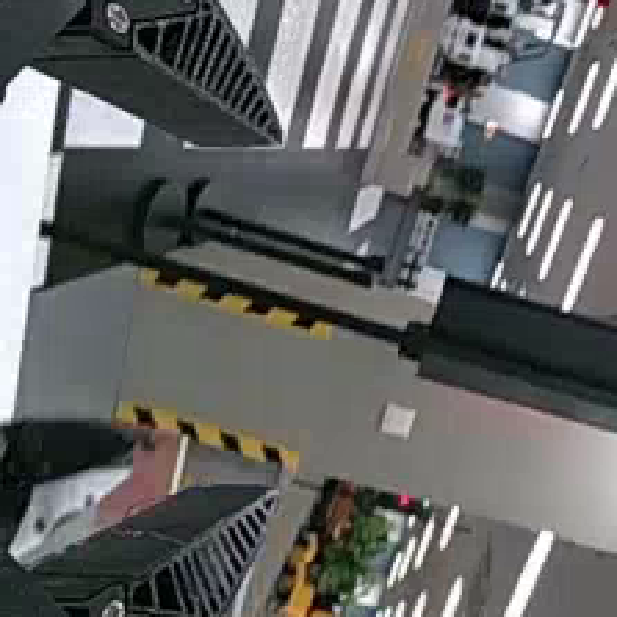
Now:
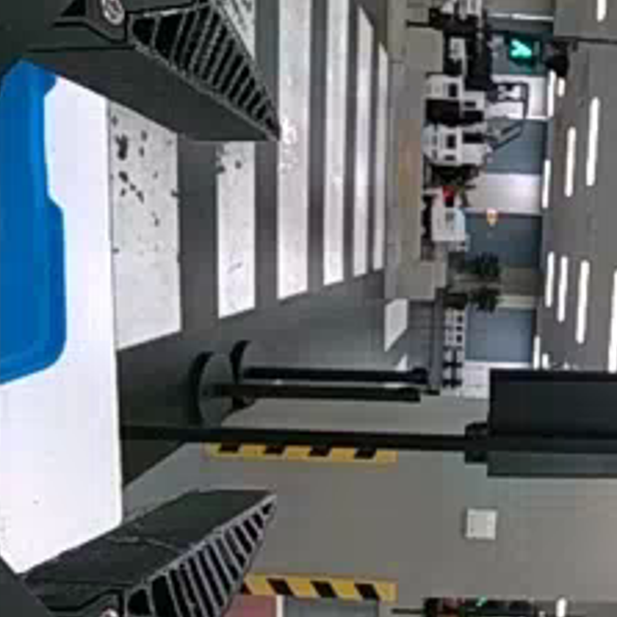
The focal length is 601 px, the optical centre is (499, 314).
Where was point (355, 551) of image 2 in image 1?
[270, 415]
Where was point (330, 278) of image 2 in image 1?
[311, 142]
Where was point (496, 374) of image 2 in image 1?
[452, 283]
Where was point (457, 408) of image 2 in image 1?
[406, 304]
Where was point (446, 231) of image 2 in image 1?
[441, 131]
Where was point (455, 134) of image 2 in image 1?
[477, 33]
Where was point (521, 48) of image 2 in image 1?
out of view
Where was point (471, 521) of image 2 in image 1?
[389, 415]
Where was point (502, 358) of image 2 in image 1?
[461, 271]
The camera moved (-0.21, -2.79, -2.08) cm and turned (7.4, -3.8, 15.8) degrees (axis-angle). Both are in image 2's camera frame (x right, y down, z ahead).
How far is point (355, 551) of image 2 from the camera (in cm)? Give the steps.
Match in image 1: (270, 415)
Lens distortion: small
Corrected for the turn = (270, 415) rotated by (-7.4, 3.8, -15.8) degrees = (354, 548)
Parallax in y = 548 - 551 = -3 px, too small to triangulate
Depth by eye ~ 246.7 cm
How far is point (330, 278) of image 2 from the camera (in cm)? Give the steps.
Match in image 1: (311, 142)
Lens distortion: small
Corrected for the turn = (311, 142) rotated by (-7.4, 3.8, -15.8) degrees = (330, 274)
Parallax in y = 274 - 278 = -4 px, too small to triangulate
Depth by eye ~ 417.3 cm
